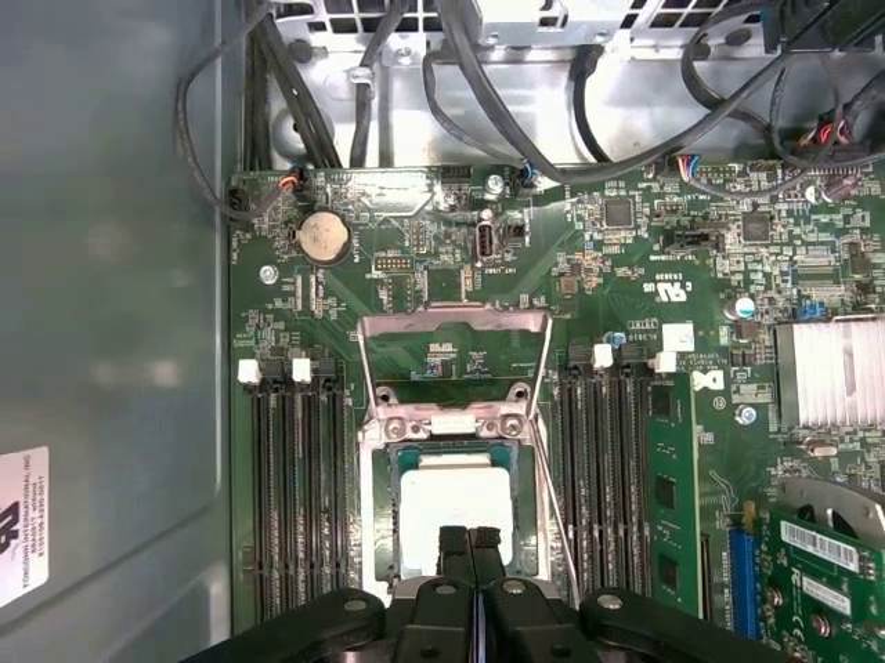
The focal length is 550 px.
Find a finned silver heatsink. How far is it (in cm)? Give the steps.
Pixel: (831, 362)
Opposite edges: (830, 322), (833, 425)
Span in pixels = sqrt((833 - 830)^2 + (425 - 322)^2) = 103 px
Physical span: about 4.1 cm
Depth = focal length * physical span / span in pixels = 550 * 4.1 / 103 = 21.9 cm
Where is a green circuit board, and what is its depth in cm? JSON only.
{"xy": [638, 261], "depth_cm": 22.8}
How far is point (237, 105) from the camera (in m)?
0.238
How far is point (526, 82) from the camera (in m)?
0.245
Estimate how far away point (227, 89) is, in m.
0.229
